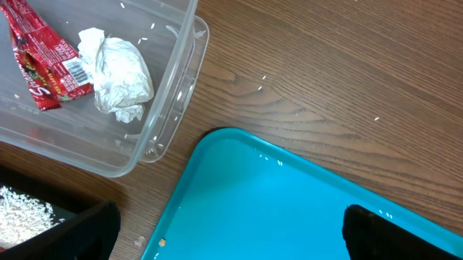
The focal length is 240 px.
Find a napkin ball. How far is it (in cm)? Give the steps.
Position in the image: (124, 72)
Opposite edges: (101, 29), (133, 119)
Size in pixels = sqrt((133 - 101)^2 + (119 - 29)^2) = 96 px
Real size ≈ 10.2 cm
Depth = focal length * real size / size in pixels = 240 * 10.2 / 96 = 25.5 cm
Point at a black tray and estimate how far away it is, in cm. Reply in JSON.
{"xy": [25, 210], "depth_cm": 29.0}
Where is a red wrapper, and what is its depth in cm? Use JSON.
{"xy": [43, 68], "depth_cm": 23.1}
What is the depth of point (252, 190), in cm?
30.7
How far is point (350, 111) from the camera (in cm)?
31.3
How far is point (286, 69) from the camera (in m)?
0.306
